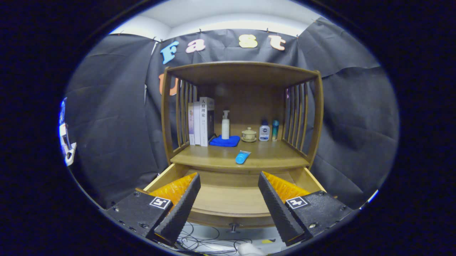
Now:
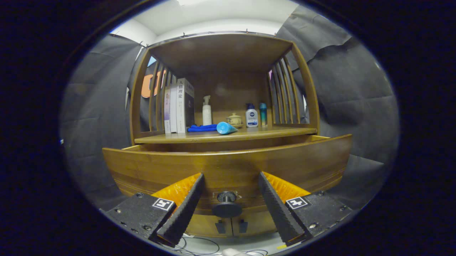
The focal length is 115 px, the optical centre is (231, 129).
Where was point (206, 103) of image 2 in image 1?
[225, 117]
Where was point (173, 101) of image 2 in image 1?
[197, 118]
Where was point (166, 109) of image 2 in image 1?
[190, 125]
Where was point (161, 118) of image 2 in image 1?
[186, 132]
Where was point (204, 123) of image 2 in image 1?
[223, 135]
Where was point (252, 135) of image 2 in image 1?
[259, 166]
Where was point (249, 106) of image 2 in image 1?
[263, 123]
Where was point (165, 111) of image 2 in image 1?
[190, 126]
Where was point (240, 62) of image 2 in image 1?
[260, 81]
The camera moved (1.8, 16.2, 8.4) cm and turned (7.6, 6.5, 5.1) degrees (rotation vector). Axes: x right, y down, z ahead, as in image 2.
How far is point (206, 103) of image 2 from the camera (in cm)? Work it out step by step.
Match in image 1: (225, 117)
Lens distortion: too large to triangulate
Depth by eye ≈ 55.6 cm
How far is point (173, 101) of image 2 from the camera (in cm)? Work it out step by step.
Match in image 1: (197, 118)
Lens distortion: too large to triangulate
Depth by eye ≈ 42.1 cm
